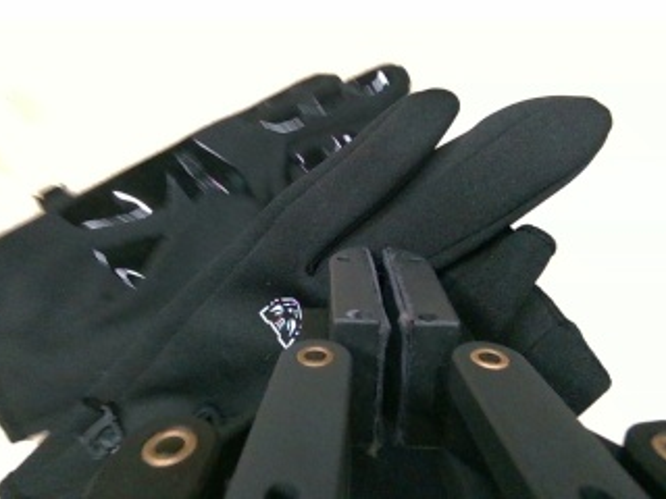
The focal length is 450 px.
Of the point at (433, 321) and the point at (658, 302), the one with the larger depth is the point at (658, 302).
The point at (261, 146) lies at roughly 205 millimeters from the camera.
Seen from the camera, the point at (142, 369) lies at a depth of 142 millimeters.
The picture puts the point at (415, 298) at a depth of 82 millimeters.
The estimated depth of the point at (473, 387) from the camera is 63 millimeters.
The direct distance between the point at (658, 302) and the point at (394, 258) works out to 151 millimeters.
The distance between the lens and the point at (394, 258) is 98 millimeters.
The direct distance between the point at (473, 387) and the point at (142, 369) works out to 114 millimeters.
